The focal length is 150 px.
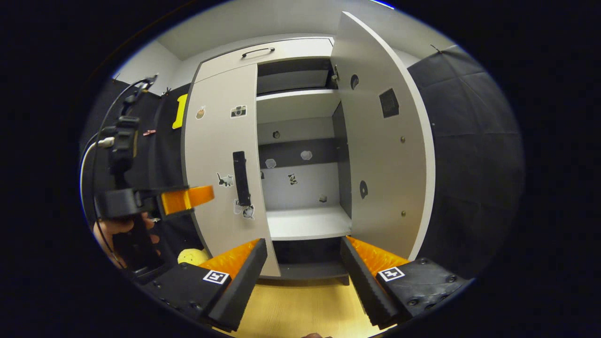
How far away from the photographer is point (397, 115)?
135 millimetres

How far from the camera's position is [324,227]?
426mm

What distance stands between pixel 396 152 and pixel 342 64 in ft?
0.90

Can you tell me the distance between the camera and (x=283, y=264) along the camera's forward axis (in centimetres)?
48.0

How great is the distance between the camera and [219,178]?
1.168 feet

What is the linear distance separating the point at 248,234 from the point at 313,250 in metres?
0.34

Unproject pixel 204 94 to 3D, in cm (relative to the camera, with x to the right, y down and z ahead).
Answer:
(-32.2, -29.5, 35.3)

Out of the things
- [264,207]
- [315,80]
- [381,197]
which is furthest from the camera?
[315,80]

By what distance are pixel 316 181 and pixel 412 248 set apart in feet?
1.70

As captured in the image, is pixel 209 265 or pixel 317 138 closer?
pixel 209 265

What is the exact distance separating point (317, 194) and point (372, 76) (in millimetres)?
538

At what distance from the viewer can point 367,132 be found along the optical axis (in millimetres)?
231

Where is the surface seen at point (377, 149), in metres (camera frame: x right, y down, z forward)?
(0.116, -0.040, 0.207)

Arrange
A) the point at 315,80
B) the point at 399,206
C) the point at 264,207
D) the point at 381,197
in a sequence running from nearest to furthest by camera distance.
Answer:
the point at 399,206, the point at 381,197, the point at 264,207, the point at 315,80

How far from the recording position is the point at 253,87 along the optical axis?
33.1 cm

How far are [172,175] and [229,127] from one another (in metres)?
0.71

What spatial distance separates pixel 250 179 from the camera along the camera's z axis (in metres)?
0.35

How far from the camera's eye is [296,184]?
2.055 feet

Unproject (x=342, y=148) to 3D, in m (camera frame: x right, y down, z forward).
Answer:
(0.142, -0.095, 0.501)

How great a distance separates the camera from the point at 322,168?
0.61 metres

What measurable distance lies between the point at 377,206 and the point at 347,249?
0.13 m

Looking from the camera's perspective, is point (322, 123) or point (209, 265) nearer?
point (209, 265)
